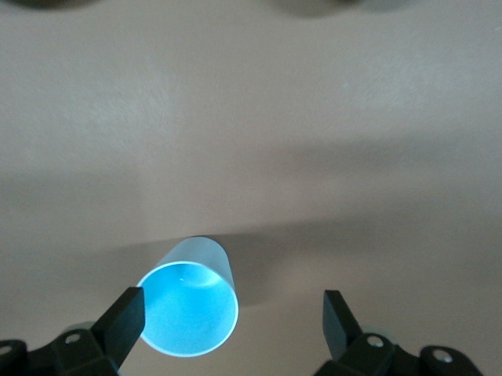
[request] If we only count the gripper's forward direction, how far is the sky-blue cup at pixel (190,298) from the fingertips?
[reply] 4.6 in
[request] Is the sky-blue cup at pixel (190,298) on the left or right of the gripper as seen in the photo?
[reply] left
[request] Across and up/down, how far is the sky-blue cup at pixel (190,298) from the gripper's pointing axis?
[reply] left 1.9 in, down 1.9 in
